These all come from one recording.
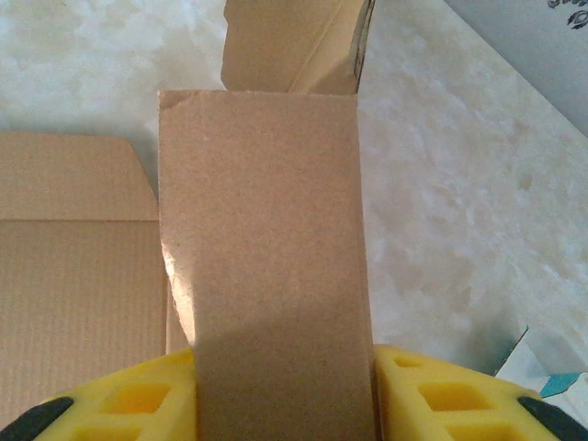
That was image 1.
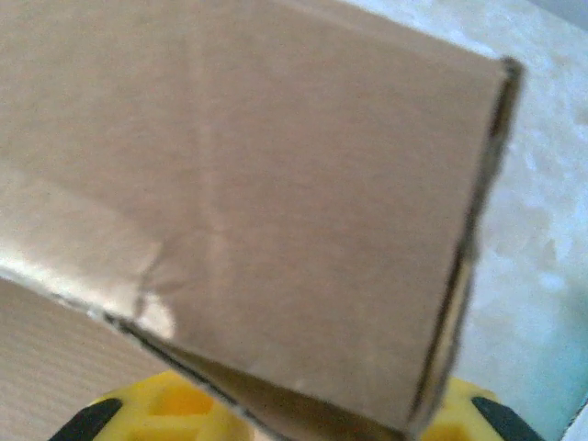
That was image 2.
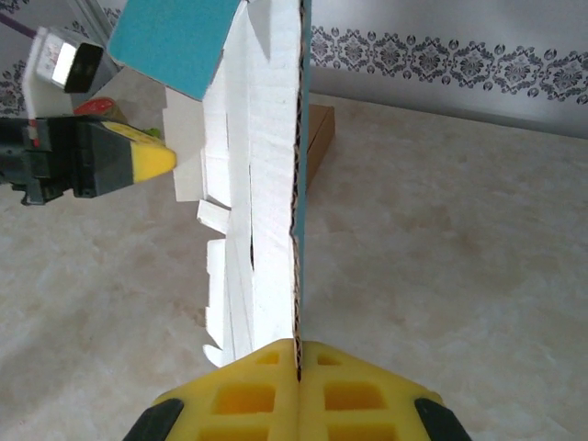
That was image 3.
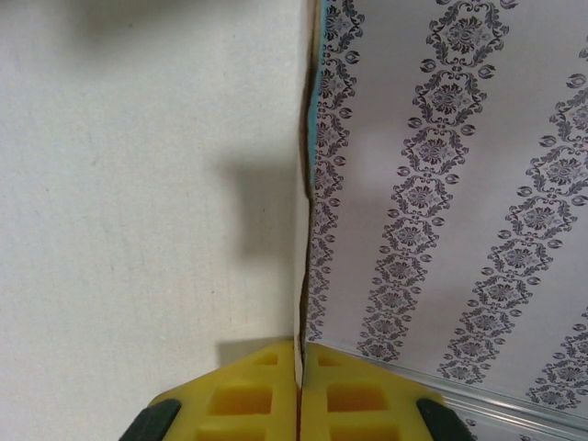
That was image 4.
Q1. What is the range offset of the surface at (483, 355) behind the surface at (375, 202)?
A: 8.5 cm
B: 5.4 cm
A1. A

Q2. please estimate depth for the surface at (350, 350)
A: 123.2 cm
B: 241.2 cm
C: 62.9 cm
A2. C

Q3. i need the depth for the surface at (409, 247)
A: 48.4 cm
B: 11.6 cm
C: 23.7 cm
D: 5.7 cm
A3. A

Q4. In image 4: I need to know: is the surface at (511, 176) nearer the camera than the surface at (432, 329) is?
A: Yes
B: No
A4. A

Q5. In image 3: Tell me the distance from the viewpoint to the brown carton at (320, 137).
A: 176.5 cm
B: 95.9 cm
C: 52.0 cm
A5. C

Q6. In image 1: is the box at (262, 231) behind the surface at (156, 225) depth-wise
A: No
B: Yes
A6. A

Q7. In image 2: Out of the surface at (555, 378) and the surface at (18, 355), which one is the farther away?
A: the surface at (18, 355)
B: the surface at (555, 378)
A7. B

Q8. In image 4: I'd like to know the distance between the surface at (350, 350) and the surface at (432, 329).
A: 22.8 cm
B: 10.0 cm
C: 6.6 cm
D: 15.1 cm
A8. D

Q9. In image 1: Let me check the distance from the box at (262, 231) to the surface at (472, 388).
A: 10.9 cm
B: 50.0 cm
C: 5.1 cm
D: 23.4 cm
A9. C

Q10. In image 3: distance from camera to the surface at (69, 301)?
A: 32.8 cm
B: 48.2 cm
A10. B

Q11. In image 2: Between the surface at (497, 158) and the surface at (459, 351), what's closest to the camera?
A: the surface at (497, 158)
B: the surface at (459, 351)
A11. B

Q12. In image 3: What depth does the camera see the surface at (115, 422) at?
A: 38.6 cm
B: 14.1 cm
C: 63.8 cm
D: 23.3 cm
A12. A

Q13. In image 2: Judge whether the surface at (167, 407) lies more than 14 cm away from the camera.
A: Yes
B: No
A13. B

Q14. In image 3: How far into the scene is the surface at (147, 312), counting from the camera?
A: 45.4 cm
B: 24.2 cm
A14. A

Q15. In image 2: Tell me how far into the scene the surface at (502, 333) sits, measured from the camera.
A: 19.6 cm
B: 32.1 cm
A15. A

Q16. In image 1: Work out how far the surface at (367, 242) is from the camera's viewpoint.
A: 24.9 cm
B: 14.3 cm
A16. A

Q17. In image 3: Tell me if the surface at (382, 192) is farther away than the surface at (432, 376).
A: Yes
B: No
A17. A

